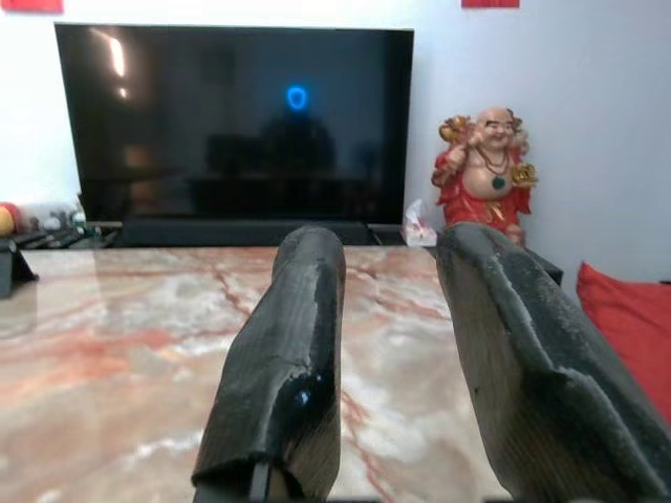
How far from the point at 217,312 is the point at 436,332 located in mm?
278

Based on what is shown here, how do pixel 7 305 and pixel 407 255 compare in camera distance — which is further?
pixel 407 255

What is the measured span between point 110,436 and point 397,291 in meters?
0.402

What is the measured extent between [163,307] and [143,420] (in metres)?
0.232

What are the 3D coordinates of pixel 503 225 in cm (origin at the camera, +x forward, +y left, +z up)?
(133.0, -53.7, 5.5)

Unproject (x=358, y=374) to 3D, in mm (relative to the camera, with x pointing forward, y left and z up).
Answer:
(415, -23, -130)

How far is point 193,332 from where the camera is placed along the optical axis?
49.5cm

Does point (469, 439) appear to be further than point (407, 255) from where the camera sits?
No

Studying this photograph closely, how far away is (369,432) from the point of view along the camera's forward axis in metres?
0.338

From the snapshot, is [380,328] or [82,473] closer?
[82,473]

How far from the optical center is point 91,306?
56.7 centimetres

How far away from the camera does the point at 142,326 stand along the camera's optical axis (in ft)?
1.674

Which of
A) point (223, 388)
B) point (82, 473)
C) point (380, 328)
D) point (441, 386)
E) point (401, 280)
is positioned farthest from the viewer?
point (401, 280)

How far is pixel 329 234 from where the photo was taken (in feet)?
0.314

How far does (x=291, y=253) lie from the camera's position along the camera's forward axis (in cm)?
8.6

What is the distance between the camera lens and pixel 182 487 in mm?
285

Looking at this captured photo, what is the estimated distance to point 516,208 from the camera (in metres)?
1.369

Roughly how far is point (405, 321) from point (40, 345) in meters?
0.422

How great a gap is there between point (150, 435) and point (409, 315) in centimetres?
32.4

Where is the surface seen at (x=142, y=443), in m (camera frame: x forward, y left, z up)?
(0.325, 0.149, -0.156)

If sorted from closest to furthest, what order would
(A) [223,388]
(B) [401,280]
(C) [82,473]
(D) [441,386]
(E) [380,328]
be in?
(A) [223,388], (C) [82,473], (D) [441,386], (E) [380,328], (B) [401,280]

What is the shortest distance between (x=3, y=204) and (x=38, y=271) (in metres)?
1.058

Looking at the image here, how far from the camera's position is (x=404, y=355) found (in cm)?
45.0
